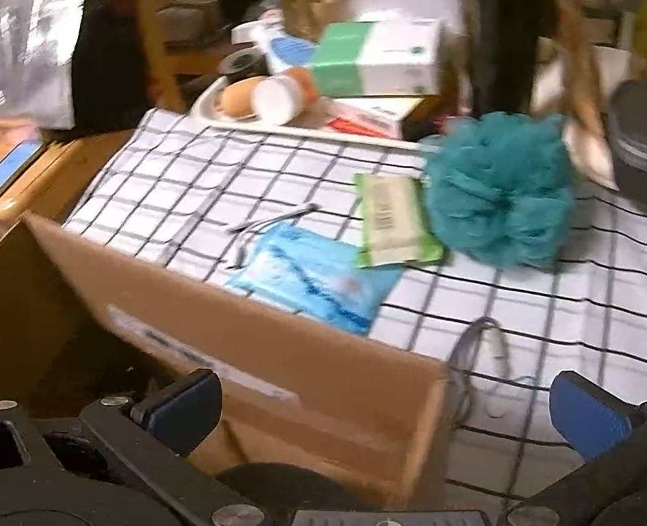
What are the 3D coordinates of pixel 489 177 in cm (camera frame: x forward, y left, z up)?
(35.0, -12.0, 6.2)

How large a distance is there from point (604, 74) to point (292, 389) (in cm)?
56.6

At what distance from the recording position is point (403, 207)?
1.357 ft

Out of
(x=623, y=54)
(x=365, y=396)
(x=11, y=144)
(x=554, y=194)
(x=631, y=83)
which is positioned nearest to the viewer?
(x=365, y=396)

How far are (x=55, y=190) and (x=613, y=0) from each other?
3.104 feet

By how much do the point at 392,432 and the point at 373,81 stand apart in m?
0.383

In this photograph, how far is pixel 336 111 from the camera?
54.4 cm

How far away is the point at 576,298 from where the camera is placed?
13.76 inches

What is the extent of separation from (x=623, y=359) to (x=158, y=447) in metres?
0.336

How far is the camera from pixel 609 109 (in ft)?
1.287

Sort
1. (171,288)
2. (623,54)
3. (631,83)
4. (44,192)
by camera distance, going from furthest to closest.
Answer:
1. (44,192)
2. (623,54)
3. (631,83)
4. (171,288)

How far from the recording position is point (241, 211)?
48.2cm

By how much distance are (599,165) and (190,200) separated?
41.2 centimetres

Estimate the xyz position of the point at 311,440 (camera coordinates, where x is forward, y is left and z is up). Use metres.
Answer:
(0.277, 0.008, -0.101)

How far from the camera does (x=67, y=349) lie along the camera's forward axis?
0.305 metres

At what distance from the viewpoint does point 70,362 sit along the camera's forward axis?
12.14 inches

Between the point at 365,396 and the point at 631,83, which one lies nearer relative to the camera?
the point at 365,396

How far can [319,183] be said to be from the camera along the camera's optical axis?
0.490 meters

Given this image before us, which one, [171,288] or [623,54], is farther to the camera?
[623,54]

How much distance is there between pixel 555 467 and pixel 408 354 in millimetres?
186

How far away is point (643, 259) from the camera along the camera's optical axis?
0.358m

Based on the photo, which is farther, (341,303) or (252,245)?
(252,245)

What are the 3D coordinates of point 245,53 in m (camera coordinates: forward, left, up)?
(0.606, 0.106, 0.267)
